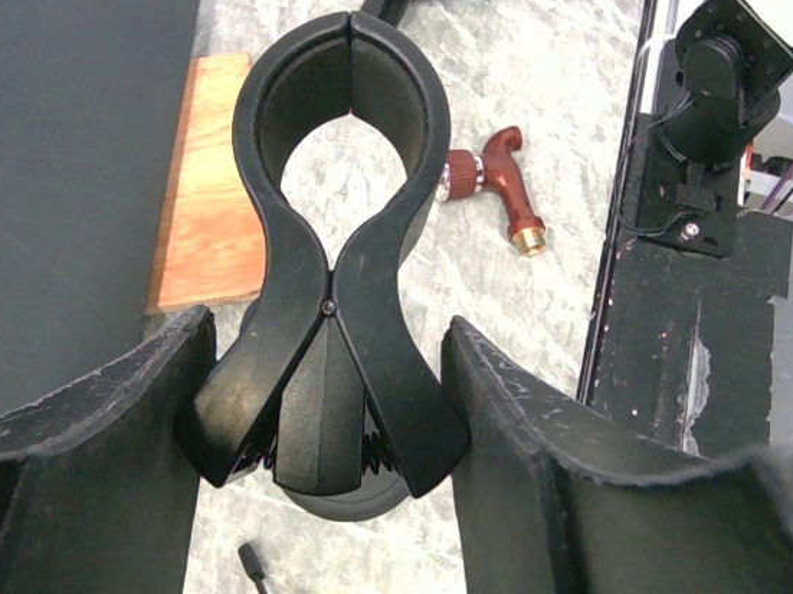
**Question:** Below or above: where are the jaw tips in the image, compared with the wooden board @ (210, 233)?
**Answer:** Below.

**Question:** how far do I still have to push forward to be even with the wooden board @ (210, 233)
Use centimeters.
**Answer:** 22.0

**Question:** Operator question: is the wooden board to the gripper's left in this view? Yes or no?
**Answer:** Yes.

